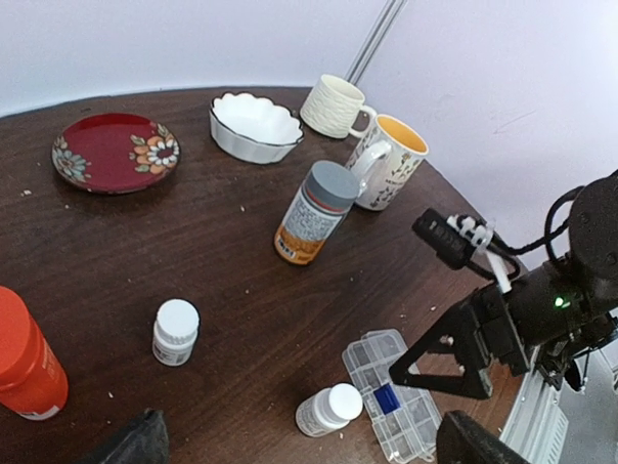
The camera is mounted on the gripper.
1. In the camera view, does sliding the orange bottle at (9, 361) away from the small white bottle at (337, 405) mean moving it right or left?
Left.
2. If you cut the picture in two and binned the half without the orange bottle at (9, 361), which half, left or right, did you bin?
Right.
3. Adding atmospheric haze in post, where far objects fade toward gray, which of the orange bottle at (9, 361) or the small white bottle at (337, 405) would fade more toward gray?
The small white bottle.
